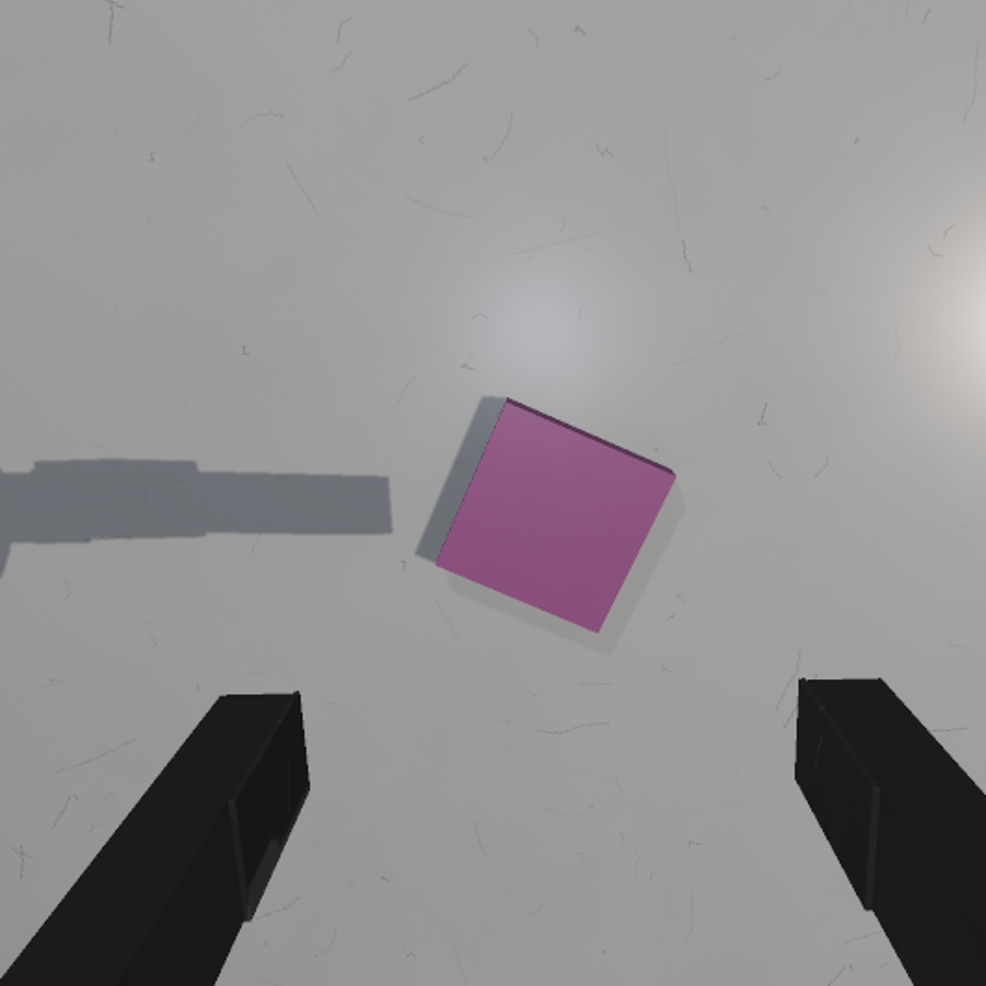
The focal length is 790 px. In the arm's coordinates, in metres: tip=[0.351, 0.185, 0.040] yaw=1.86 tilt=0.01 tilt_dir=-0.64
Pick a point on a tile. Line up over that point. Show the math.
Tile: pixel (554, 517)
Where the gripper would land: (544, 523)
Gap right in the image ≈ 0.003 m
Gap up in the image ≈ 0.002 m
Image right, in the arm's axes = (cos(yaw), sin(yaw)) = (cos(1.86), sin(1.86)) = (-0.285, 0.958)
Image up, in the arm's axes = (-sin(yaw), cos(yaw)) = (-0.958, -0.285)
Move = gap right · image right + gap up · image up = 0.003 · (-0.285, 0.958) + 0.002 · (-0.958, -0.285) = (-0.003, 0.002) m
Goal = tip + move = (0.351, 0.185) + (-0.003, 0.002) = (0.348, 0.187) m
Distance to move = √((-0.003)² + 0.002²) = 0.004 m
Lined up before moving (within 0.02 m)? 0.004 < 0.02, so yes
